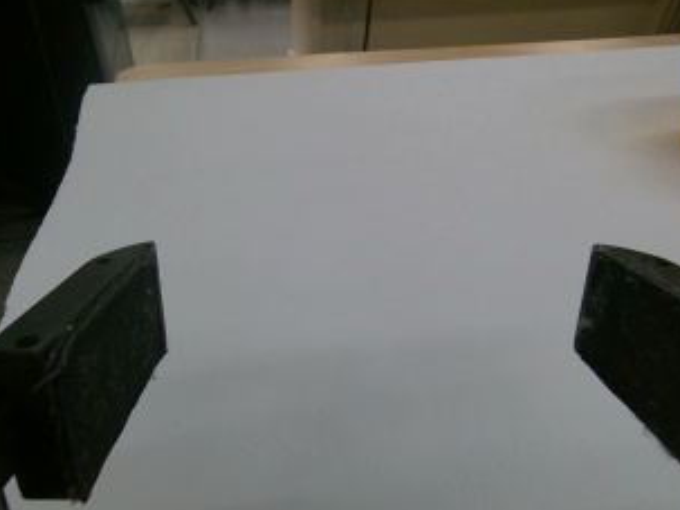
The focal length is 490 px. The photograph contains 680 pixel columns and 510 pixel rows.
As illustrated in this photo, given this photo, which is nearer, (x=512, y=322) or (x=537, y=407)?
(x=537, y=407)

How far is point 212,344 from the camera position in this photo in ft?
0.587

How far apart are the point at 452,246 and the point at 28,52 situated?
4.395 ft

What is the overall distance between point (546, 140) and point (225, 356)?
0.233 m

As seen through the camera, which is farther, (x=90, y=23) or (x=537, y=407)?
(x=90, y=23)

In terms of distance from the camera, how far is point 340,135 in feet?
0.998

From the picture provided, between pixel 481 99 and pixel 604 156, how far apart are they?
0.096 metres

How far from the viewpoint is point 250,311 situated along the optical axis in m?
0.192

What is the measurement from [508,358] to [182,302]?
0.127 m

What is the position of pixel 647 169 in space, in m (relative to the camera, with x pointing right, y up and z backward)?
(0.169, 0.047, -0.274)

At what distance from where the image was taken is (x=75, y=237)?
0.748ft

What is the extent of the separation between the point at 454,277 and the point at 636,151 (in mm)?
165

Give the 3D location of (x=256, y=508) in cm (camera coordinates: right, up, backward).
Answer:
(-2.3, -7.1, -13.5)

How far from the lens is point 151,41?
8.051ft

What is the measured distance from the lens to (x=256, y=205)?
24.8cm

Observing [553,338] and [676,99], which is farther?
[676,99]

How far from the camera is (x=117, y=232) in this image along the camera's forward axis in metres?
0.231

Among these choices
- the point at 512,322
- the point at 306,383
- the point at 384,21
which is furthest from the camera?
the point at 384,21

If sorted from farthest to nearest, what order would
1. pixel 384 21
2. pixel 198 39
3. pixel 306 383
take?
pixel 198 39 > pixel 384 21 > pixel 306 383

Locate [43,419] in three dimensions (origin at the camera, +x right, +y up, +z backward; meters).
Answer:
(-0.040, -0.022, -0.064)

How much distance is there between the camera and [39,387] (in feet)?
0.204

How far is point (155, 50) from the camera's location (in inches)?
92.77

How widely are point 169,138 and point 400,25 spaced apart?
43.30 inches
